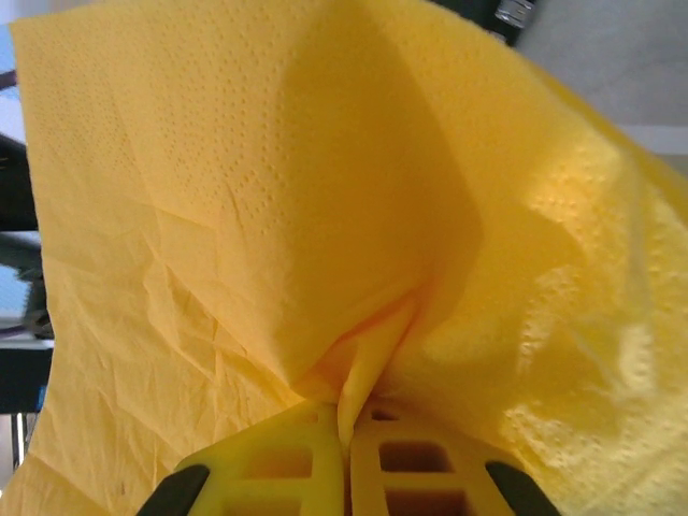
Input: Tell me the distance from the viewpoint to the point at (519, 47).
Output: Looks like 505 mm.
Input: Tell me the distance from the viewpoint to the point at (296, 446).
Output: Looks like 70 mm.
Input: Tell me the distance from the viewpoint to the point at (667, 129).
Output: Looks like 357 mm.
